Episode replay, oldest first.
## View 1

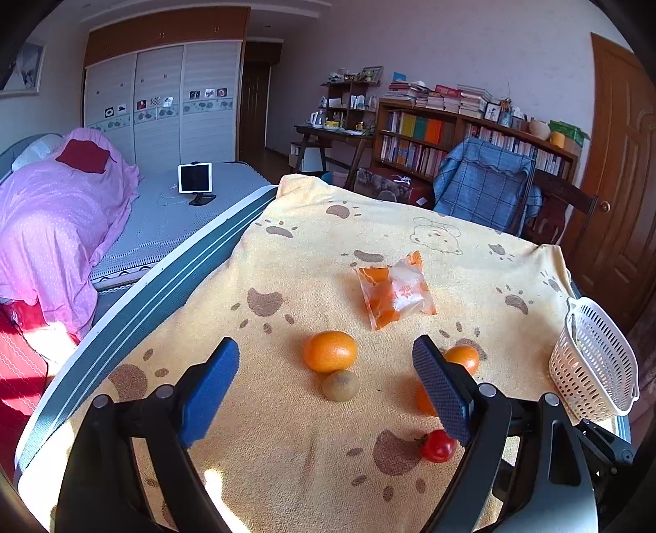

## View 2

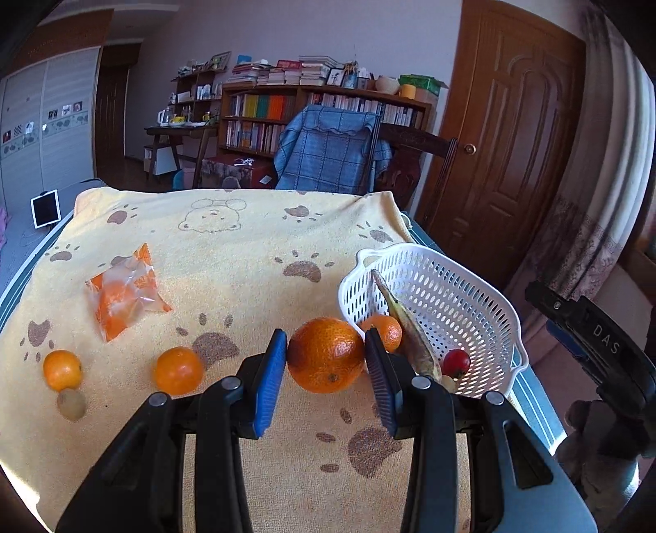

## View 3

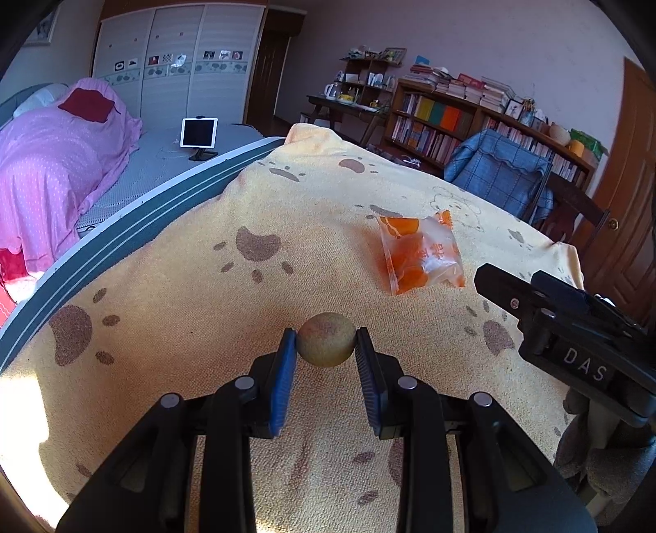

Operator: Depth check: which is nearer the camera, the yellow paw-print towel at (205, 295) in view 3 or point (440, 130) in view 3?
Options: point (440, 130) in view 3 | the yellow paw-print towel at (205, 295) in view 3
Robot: the yellow paw-print towel at (205, 295) in view 3
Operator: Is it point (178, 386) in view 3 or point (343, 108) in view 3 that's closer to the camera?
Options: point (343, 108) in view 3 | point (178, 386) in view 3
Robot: point (178, 386) in view 3
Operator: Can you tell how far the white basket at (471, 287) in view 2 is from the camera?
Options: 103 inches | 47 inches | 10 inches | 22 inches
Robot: 10 inches
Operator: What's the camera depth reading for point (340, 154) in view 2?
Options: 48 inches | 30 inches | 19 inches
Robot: 48 inches
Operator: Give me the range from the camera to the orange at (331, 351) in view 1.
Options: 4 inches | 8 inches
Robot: 8 inches
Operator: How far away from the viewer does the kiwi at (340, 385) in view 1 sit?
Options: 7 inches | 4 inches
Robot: 7 inches
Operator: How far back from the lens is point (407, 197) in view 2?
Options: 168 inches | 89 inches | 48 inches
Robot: 48 inches
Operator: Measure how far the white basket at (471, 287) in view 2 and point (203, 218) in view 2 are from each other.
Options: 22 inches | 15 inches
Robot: 15 inches
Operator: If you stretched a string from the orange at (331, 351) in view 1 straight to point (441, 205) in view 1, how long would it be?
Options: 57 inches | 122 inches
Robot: 57 inches
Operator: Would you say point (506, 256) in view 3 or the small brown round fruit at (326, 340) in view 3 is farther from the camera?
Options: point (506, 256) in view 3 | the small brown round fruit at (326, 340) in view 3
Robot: point (506, 256) in view 3
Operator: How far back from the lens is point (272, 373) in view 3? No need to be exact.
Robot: 3 inches.
